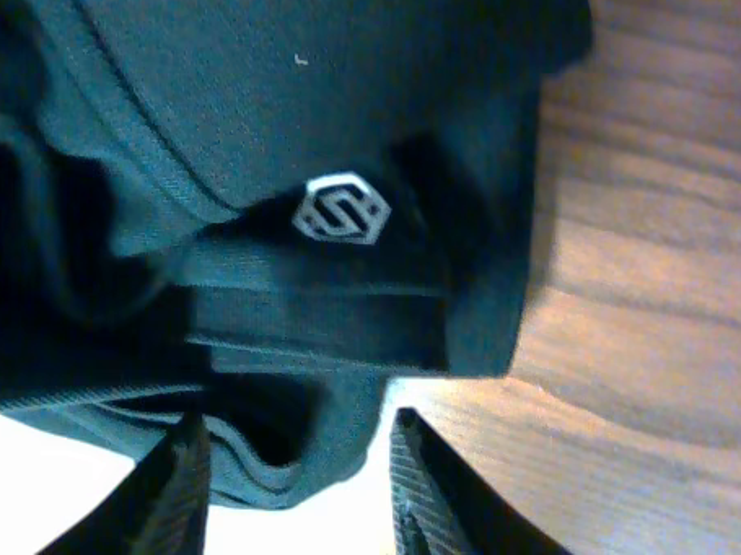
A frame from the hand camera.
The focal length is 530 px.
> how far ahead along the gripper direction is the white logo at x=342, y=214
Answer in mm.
Around 25 millimetres forward.
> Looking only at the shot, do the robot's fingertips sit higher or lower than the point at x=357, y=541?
The robot's fingertips are higher in the shot.
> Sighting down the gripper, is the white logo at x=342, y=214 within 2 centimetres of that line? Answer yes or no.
No
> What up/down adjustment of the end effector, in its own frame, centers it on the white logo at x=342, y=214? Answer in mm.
Go 37 millimetres up.
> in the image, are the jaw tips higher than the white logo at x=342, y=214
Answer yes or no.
No.
